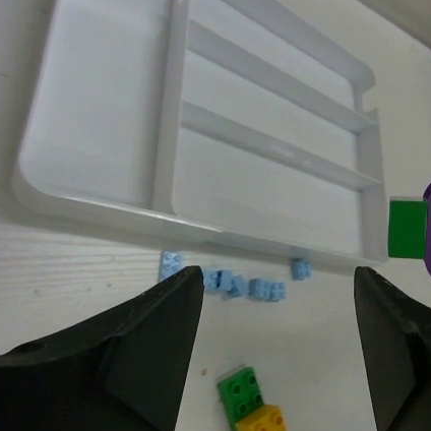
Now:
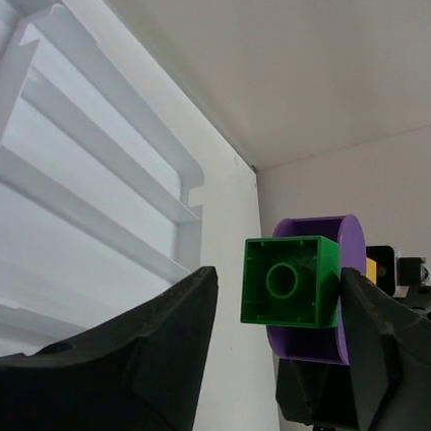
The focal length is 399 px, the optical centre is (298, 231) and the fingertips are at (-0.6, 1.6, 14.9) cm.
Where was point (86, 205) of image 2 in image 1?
[265, 136]
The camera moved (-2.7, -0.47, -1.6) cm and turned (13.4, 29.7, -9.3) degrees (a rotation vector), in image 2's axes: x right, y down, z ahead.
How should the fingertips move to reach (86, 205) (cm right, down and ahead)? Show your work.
In image 1: (265, 136)
Lens distortion: small
Corrected for the turn = (265, 136) rotated by (-13.4, -29.7, 9.3) degrees = (42, 200)
Shift in x = 42 - 86 = -44 px
Pixels from centre = 42 - 298 = -256 px
Depth = (focal length * move right - pixels from centre * move ahead) / shift = (399 * (-2.7) - (-256) * (-1.6)) / (-44) = (-1077.3 - 409.6) / (-44) = -1486.9 / (-44) = 33.8 cm
Right of the camera ~ -18.1 cm
Down from the camera ~ -2.2 cm
From the fingertips = (right, down, depth) - fingertips = (-18.1, -2.2, 33.8) - (-0.6, 1.6, 14.9) = (-17.5, -3.8, 18.9) cm
Between the fingers? no
